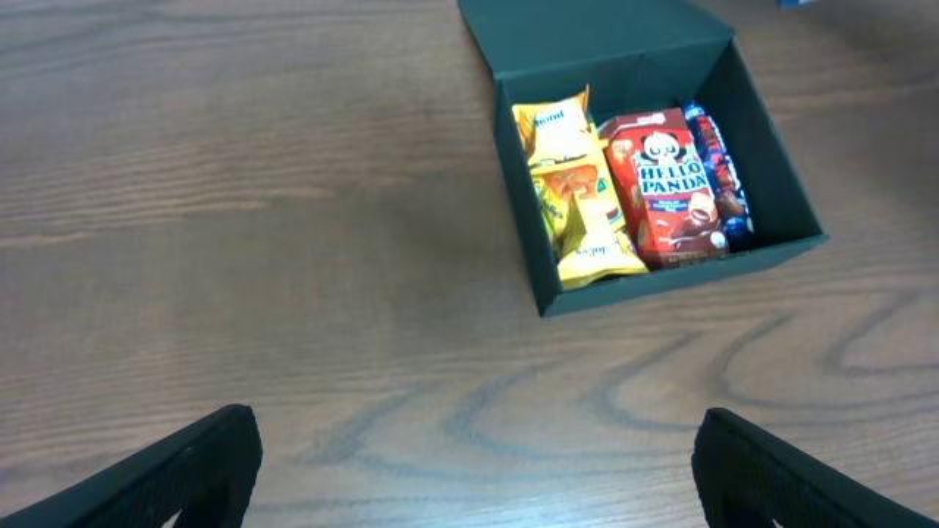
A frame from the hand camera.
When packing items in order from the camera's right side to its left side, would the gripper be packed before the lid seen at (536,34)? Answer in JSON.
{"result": "no"}
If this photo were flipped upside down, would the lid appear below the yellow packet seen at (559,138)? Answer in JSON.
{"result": "yes"}
